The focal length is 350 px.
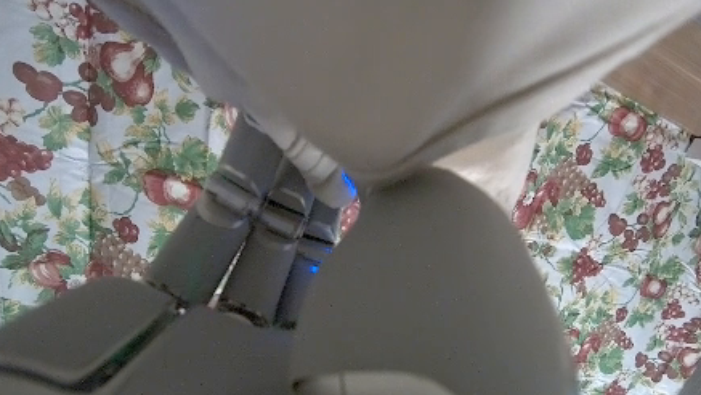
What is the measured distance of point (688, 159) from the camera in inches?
32.38

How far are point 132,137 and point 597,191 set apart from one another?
92.0 centimetres

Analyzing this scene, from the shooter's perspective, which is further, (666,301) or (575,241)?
(666,301)

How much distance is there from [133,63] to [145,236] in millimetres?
256

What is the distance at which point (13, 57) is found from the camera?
52.1cm

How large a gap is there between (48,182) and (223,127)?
285 mm

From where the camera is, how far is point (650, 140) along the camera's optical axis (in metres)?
0.794

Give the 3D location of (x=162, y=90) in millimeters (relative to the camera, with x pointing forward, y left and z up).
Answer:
(581, 298, 153)

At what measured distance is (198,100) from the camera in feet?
1.932

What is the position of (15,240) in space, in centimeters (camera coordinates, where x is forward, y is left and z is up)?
(56.7, 54.3, -6.5)

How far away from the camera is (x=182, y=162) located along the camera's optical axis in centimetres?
59.7

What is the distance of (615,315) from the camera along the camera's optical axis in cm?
88.2

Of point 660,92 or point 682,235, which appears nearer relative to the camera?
point 660,92

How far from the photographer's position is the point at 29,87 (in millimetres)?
533

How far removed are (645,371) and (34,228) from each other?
144.4cm

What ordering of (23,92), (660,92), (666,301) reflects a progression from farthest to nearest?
(666,301) → (660,92) → (23,92)

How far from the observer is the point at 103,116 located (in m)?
0.576

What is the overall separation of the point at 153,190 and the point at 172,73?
0.579 feet

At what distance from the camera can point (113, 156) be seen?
1.929 ft

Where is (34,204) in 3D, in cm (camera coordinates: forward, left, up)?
(56.6, 50.5, -1.3)

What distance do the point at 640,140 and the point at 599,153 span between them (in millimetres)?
102

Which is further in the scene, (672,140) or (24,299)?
(672,140)

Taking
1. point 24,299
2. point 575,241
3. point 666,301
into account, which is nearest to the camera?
point 24,299
